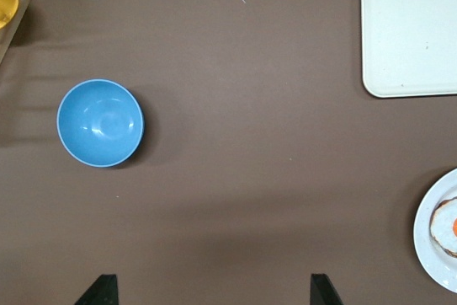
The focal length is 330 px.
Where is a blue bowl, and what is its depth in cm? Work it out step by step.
Position in the image: (100, 123)
Opposite edges: (56, 123), (144, 123)
Span in pixels = 144 - 56 = 88 px
Physical span ~ 13.2 cm
Distance from the camera = focal length * physical span / span in pixels = 330 * 13.2 / 88 = 49.5 cm
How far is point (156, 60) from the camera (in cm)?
53.9
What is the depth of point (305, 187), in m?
0.55
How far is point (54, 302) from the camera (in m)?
0.58
